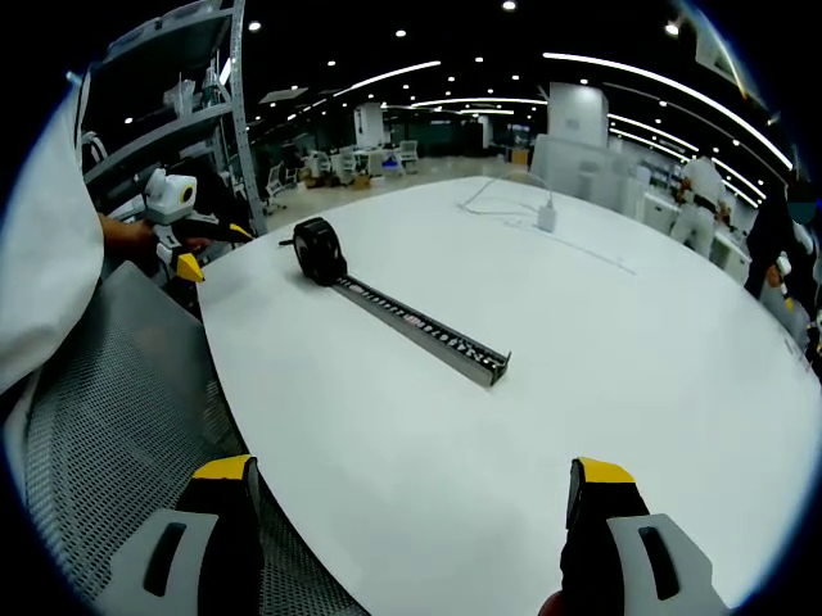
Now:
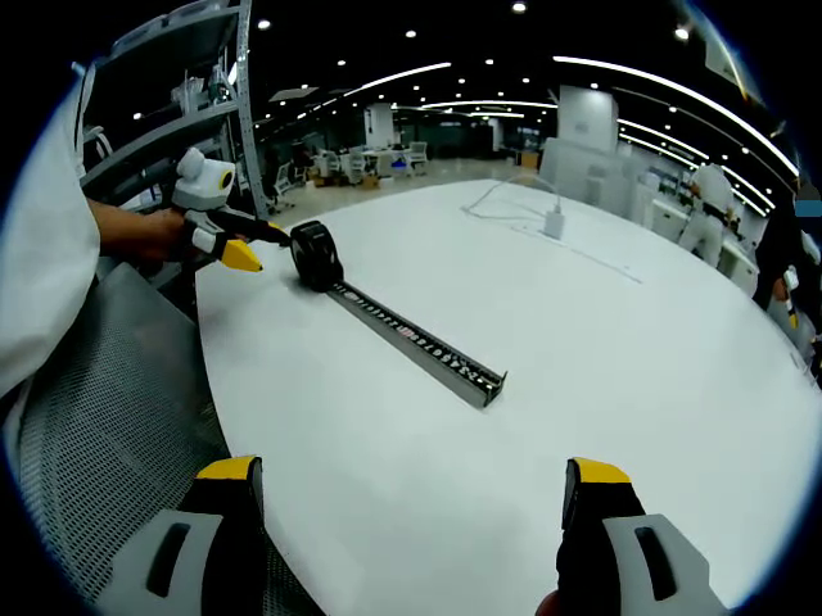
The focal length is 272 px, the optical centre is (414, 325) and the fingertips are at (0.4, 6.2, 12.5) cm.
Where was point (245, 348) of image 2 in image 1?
[250, 342]
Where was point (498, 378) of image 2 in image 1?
[502, 359]
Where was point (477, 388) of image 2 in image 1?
[483, 368]
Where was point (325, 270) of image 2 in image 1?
[328, 264]
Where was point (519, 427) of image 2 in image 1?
[522, 415]
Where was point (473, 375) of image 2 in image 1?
[479, 356]
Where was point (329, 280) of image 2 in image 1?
[333, 274]
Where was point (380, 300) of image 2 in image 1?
[385, 292]
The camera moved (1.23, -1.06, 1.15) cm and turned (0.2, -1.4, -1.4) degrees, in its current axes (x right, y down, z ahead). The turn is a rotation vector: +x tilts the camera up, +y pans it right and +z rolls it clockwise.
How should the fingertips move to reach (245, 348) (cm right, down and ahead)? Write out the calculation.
Same point in image 1: (250, 342)
Lens distortion: too large to triangulate
Depth by eye: about 25.6 cm
Right of the camera: about -18.3 cm
Down from the camera: about 2.5 cm
From the fingertips = (right, down, depth) - fingertips = (-18.3, 2.5, 25.6) - (0.4, 6.2, 12.5) = (-18.7, -3.7, 13.1) cm
Between the fingers? no
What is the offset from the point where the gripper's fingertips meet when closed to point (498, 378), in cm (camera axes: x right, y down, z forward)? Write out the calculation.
Same point in image 1: (502, 359)
Lens distortion: small
Corrected for the turn = (502, 359) rotated by (-0.2, 1.4, 1.4) degrees = (509, 362)
Disparity in y = 362 - 378 = -16 px
Pixels from centre = 362 - 325 = 37 px
Depth = (focal length * move down - pixels from centre * move ahead) / disparity = (272 * (-1.06) - 37 * 1.15) / (-16) = (-288.32 - 42.55) / (-16) = -330.87 / (-16) = 20.7 cm
Right of the camera: about 6.7 cm
Down from the camera: about 4.3 cm
From the fingertips = (right, down, depth) - fingertips = (6.7, 4.3, 20.7) - (0.4, 6.2, 12.5) = (6.3, -1.9, 8.2) cm
Between the fingers? no
